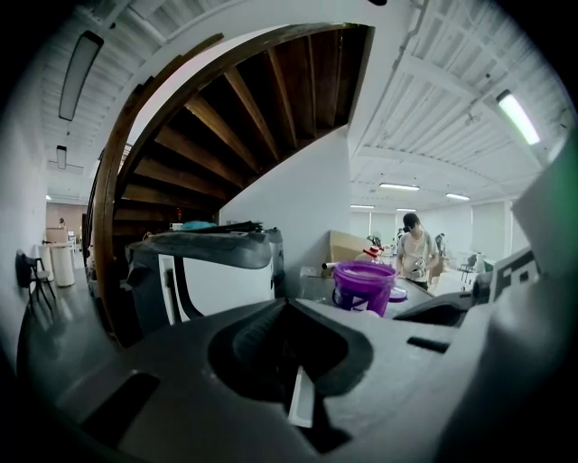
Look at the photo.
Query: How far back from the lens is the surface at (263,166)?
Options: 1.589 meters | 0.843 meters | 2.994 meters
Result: 1.589 meters
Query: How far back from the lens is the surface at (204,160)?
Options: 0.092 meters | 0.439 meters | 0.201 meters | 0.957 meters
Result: 0.957 meters
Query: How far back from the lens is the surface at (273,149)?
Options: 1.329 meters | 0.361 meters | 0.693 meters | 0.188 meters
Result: 1.329 meters
